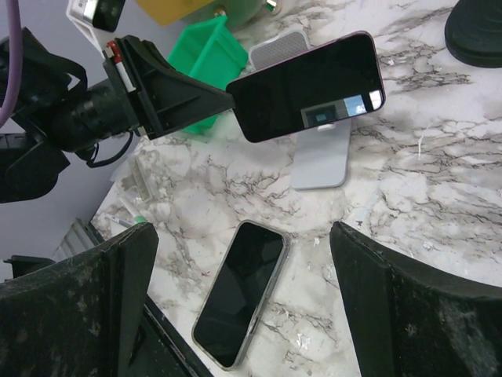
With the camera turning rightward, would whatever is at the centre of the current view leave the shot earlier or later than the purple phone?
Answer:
earlier
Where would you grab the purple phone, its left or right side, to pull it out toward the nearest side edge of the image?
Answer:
right
